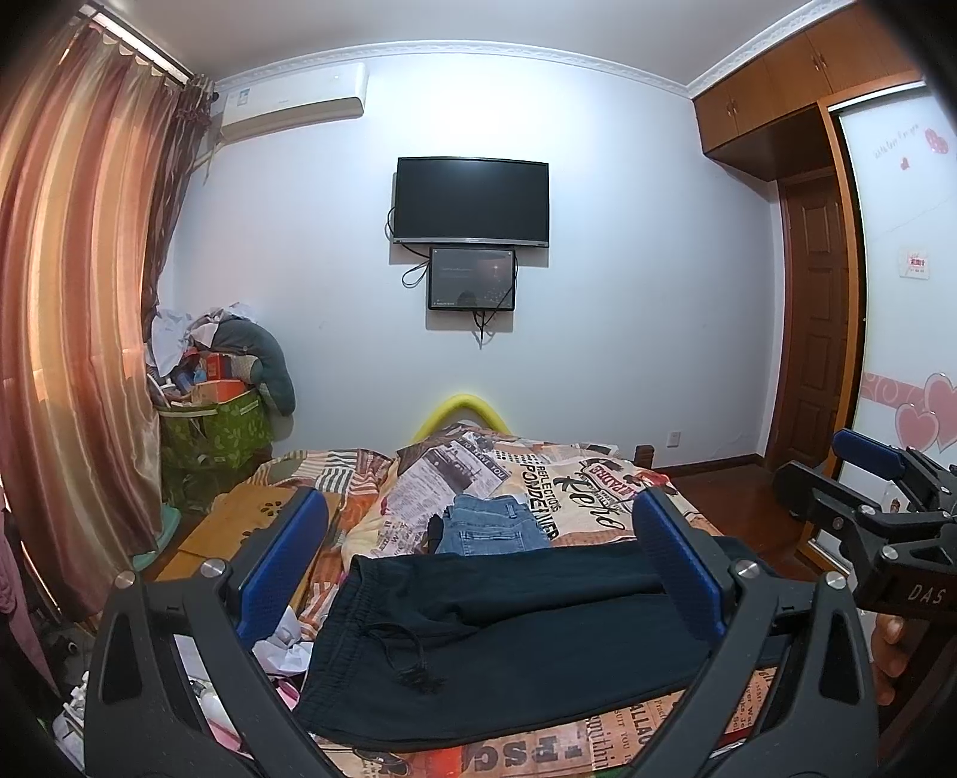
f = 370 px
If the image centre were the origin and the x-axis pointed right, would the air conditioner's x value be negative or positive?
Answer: Negative
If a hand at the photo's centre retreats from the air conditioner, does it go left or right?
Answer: Right
